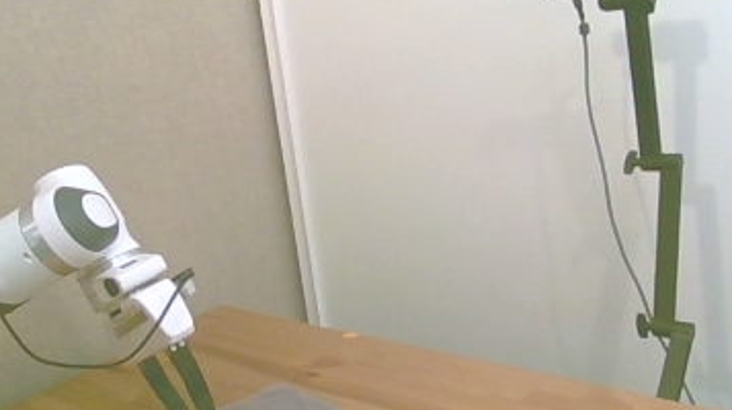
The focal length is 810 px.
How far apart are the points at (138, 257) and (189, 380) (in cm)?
16.3
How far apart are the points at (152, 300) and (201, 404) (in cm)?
14.3
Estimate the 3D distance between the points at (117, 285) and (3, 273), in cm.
12.4
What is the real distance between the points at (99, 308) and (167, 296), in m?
0.105
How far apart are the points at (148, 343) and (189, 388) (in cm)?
7.5
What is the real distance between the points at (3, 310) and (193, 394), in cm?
23.8
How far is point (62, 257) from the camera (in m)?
0.895
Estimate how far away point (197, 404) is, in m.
0.968
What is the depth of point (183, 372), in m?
0.963
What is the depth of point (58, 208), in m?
0.887
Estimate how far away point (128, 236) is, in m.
1.007
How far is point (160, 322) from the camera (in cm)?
92.6
